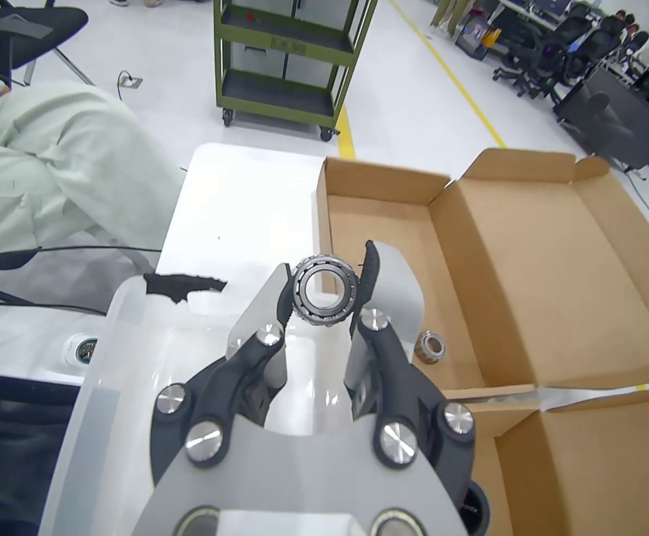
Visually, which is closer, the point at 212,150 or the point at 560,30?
the point at 212,150

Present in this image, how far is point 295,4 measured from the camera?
3.749 feet

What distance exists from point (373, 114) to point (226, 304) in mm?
1889

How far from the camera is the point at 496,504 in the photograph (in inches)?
10.16

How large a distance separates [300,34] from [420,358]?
4.744ft

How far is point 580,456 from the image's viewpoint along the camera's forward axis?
0.221m

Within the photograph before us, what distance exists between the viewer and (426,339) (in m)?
0.316

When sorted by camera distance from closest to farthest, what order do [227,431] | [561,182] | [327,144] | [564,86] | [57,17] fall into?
1. [227,431]
2. [561,182]
3. [57,17]
4. [327,144]
5. [564,86]

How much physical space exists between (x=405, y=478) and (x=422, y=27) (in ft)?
15.573

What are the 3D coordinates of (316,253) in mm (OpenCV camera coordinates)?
(-13, -19, 368)

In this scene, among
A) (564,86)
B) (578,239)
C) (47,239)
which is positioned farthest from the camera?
(564,86)

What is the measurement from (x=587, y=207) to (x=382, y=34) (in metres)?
3.391

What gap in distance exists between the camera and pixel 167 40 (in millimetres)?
1697

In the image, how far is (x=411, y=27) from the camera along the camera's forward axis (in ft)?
10.226

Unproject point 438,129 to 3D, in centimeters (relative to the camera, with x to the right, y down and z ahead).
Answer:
(84.3, -102.7, 189.9)

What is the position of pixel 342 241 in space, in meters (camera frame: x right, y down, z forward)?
(0.024, -0.038, 0.383)

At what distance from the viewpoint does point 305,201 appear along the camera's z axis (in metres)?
0.412

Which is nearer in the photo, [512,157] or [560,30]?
[512,157]

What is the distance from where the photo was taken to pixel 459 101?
7.505 ft

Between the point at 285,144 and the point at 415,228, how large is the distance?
1.214m

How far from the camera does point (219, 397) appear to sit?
6.8 cm

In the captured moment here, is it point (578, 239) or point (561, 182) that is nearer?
point (578, 239)

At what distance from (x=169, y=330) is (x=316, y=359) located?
0.165 m
